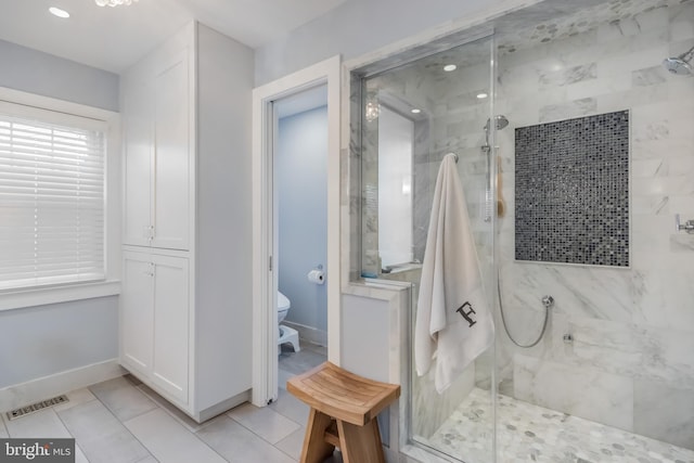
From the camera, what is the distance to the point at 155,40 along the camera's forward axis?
2.24 metres

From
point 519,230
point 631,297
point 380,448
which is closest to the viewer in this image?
point 380,448

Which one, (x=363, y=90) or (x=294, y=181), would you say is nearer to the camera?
(x=363, y=90)

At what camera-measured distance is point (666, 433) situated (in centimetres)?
188

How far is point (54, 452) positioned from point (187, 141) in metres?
1.87

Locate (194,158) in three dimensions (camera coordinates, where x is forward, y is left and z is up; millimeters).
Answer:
(2008, 921, 439)

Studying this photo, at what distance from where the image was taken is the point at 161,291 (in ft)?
7.52

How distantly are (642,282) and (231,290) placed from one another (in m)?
2.51

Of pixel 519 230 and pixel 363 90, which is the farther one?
pixel 519 230

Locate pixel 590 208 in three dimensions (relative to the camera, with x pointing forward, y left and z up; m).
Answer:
(2.11, -1.54, 0.14)

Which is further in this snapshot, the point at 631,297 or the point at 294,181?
the point at 294,181

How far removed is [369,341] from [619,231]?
5.44ft

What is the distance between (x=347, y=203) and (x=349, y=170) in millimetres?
181

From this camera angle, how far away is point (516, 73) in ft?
7.69

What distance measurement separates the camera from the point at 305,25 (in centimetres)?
202

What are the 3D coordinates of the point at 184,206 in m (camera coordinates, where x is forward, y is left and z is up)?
(2.08, 1.02, 0.16)

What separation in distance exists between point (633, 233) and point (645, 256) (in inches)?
5.6

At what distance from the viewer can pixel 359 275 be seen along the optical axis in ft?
6.23

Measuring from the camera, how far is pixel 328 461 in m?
1.74

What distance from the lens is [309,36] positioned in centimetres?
201

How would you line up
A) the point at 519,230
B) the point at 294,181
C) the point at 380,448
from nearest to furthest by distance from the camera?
the point at 380,448
the point at 519,230
the point at 294,181

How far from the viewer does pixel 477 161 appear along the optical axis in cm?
174

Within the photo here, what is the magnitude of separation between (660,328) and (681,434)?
58 cm
